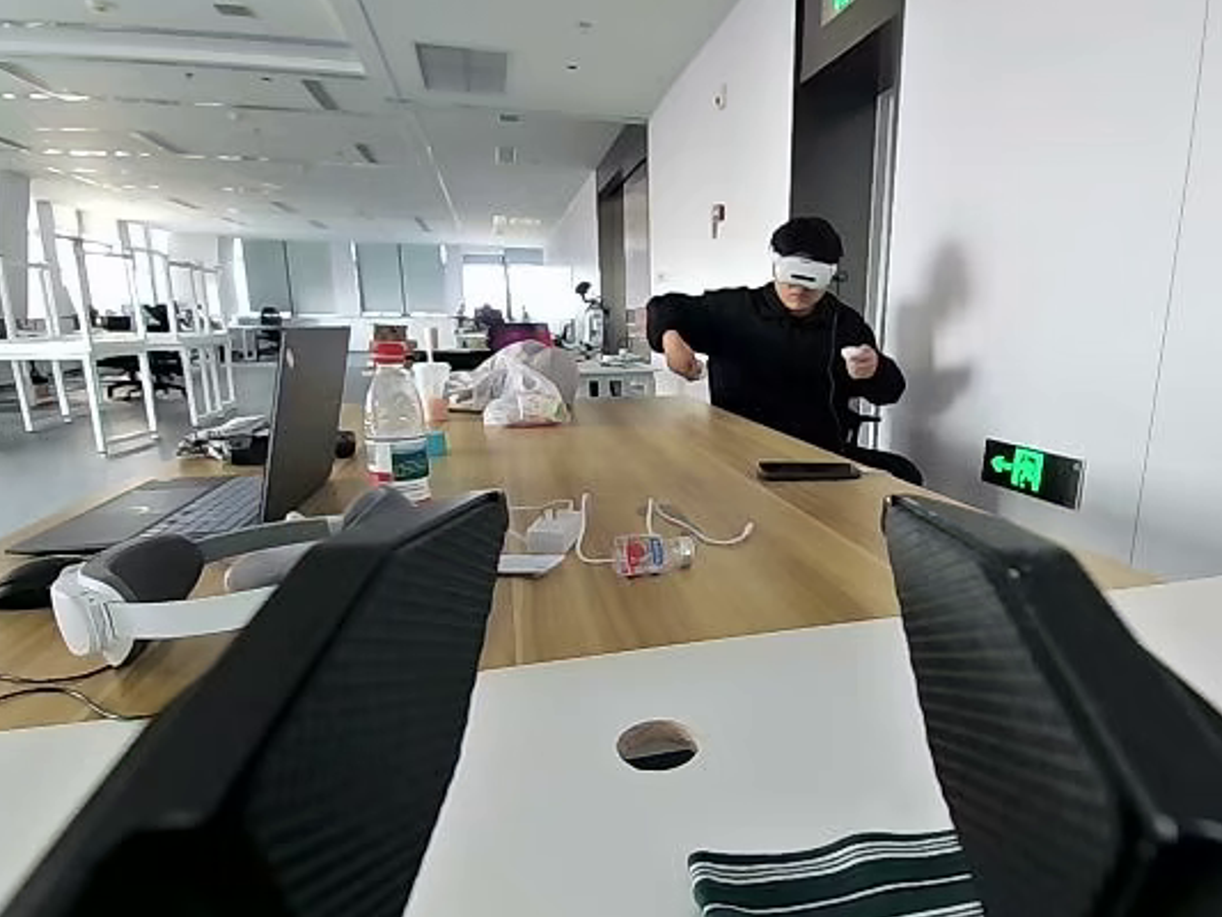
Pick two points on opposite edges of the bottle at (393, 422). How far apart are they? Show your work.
Real span ≈ 5.7 cm
Opposite edges: (366, 425), (423, 420)
Apparent span = √((423 − 366)² + (425 − 420)²) = 57 px
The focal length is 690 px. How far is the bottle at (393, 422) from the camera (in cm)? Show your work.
Depth = focal length × real span / apparent span = 690 × 5.7 / 57 = 69.0 cm
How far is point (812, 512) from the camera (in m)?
0.872
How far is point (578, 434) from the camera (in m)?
1.351
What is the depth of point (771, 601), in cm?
60.7
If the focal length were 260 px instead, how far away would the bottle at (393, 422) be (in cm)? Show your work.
Depth = focal length × real span / apparent span = 260 × 5.7 / 57 = 26.0 cm
